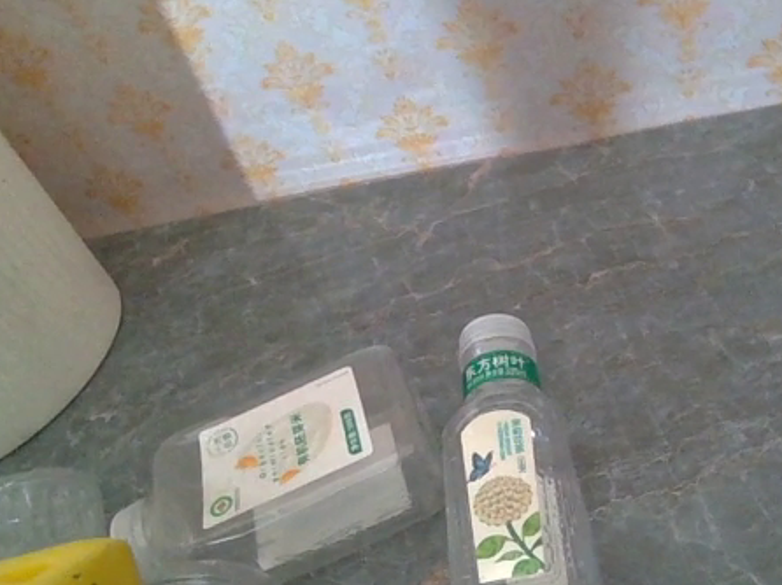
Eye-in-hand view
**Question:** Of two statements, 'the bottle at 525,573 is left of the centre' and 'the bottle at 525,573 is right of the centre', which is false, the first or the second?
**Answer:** the first

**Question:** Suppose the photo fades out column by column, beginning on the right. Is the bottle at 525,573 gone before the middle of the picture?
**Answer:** yes

